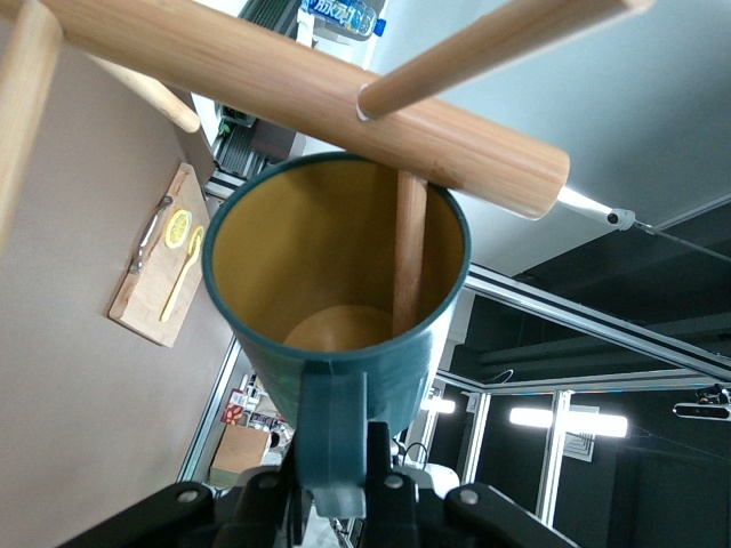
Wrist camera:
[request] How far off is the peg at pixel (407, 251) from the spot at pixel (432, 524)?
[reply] The distance is about 0.079 metres.
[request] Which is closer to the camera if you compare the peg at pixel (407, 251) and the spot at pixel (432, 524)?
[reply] the spot at pixel (432, 524)
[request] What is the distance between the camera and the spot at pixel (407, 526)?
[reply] Around 0.091 metres.
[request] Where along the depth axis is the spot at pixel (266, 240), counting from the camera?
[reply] Somewhere near 0.158 metres.
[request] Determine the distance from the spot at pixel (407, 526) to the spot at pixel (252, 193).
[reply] About 0.106 metres.
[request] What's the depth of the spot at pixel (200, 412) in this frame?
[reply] Roughly 1.754 metres from the viewpoint.
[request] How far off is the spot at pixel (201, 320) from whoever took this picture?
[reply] Around 1.161 metres.
